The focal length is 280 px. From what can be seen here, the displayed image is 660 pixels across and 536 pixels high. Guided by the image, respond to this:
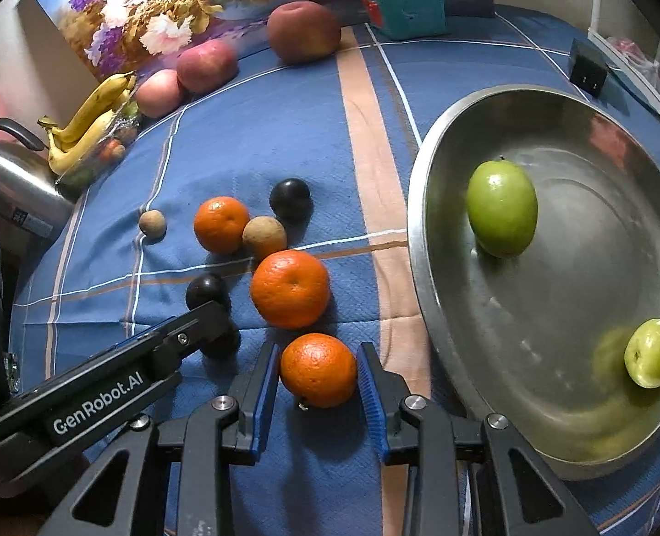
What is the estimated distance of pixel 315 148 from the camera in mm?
186

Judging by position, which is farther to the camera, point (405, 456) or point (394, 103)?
point (394, 103)

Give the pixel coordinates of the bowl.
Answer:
(559, 376)

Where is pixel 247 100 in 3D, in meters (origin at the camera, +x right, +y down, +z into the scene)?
(-0.080, -0.169, 0.237)

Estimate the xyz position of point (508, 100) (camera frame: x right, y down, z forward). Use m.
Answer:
(0.119, -0.111, 0.133)

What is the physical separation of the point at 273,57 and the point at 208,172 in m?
0.187

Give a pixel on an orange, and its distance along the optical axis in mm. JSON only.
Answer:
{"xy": [319, 370], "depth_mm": 105}

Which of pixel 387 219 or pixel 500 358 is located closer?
pixel 500 358

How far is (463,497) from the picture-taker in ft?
0.308

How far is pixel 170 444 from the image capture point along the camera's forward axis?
56 millimetres

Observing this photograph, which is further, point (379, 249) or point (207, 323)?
point (379, 249)

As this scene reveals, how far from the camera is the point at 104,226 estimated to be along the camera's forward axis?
24.7cm

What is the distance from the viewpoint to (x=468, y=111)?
0.133m

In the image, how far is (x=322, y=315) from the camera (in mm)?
150

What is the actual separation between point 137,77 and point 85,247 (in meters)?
0.267

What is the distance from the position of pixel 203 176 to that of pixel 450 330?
0.710ft

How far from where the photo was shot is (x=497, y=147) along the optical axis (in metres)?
0.147

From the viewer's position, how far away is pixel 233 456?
0.060 metres

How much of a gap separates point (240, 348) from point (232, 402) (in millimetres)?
85
